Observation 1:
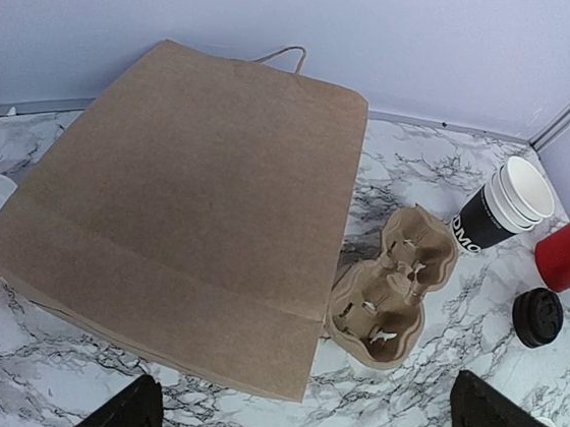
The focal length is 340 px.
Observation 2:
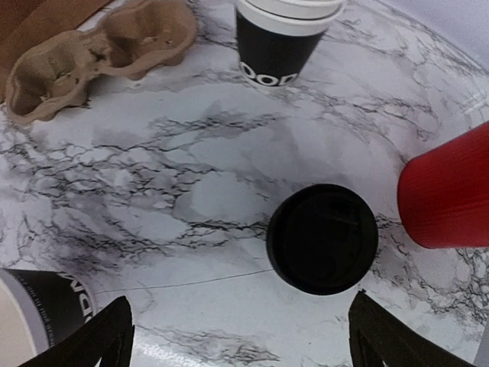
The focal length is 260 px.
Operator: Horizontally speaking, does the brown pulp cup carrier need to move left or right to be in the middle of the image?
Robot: right
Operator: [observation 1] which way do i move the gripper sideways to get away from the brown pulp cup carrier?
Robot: left
